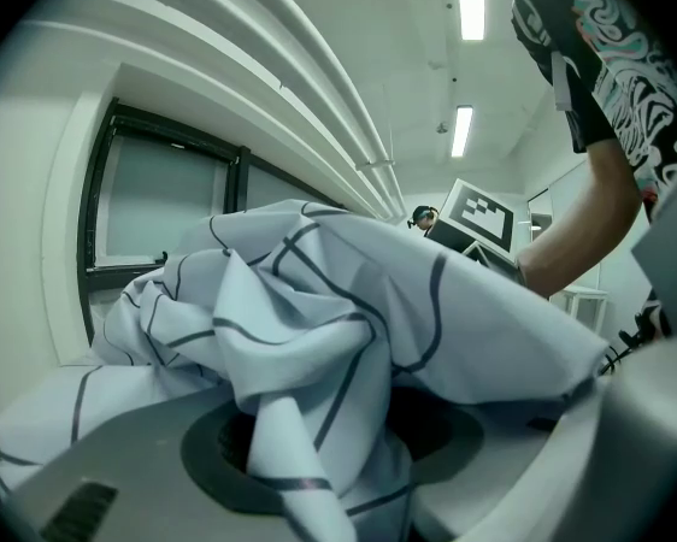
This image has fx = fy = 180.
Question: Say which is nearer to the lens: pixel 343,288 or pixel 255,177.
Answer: It's pixel 343,288.

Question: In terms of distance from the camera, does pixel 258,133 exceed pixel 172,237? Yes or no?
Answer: Yes

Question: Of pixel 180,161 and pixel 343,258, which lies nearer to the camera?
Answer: Pixel 343,258, I think.

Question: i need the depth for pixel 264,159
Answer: It's about 128.6 cm away.

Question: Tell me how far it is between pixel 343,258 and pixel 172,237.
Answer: Somewhere around 119.3 cm.

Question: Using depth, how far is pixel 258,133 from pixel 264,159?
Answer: The distance is about 34.8 cm.

